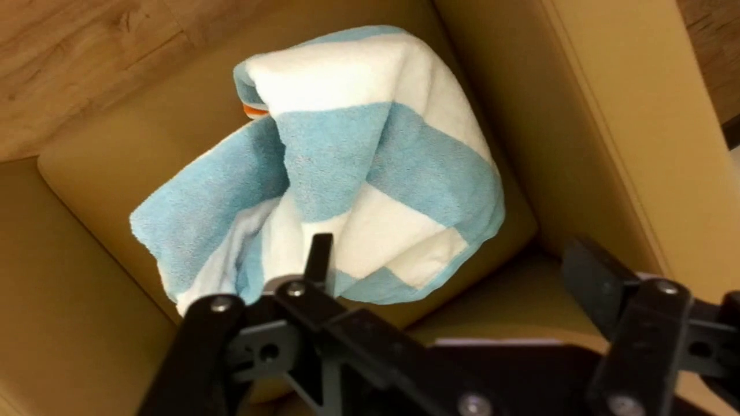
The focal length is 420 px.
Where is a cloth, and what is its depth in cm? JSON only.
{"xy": [329, 162], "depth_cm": 37.3}
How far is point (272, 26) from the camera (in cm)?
54.2
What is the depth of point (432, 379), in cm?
7.5
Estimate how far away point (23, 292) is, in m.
0.434
